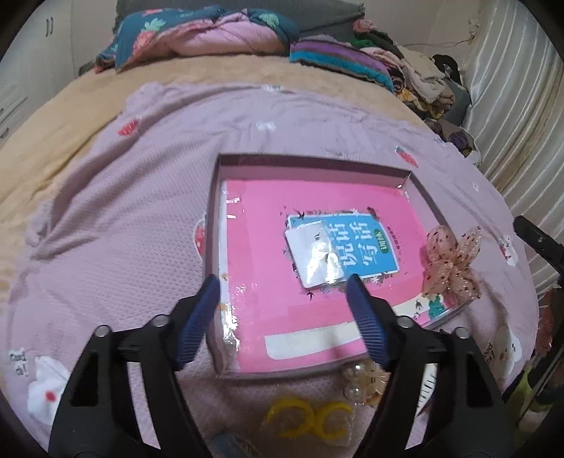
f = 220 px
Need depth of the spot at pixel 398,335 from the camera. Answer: The estimated depth of the spot at pixel 398,335 from the camera is 6.8 cm.
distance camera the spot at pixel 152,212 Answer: Looking through the camera, the spot at pixel 152,212 is about 20.7 cm away.
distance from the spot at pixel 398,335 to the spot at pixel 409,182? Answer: The estimated distance from the spot at pixel 409,182 to the spot at pixel 398,335 is 31.8 cm.
